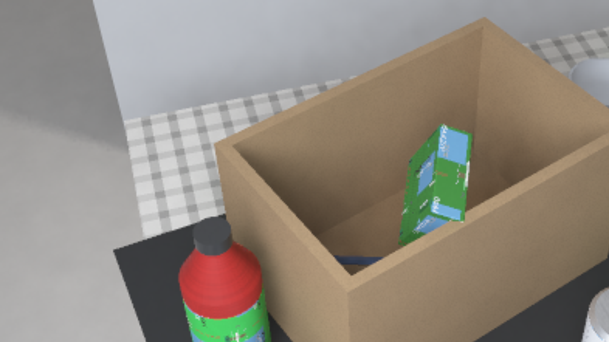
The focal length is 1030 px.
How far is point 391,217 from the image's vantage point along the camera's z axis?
1.034 metres

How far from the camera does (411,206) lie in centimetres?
84.7

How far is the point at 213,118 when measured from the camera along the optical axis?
1.165 meters

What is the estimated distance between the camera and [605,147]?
85.1 cm

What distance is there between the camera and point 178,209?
3.500 feet

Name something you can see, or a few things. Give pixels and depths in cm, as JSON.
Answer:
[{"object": "box", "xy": [436, 183], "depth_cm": 80.7}, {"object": "bottle", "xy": [225, 308], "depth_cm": 82.3}]

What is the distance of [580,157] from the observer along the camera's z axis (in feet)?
2.767

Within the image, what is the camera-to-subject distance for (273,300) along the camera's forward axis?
0.933 meters
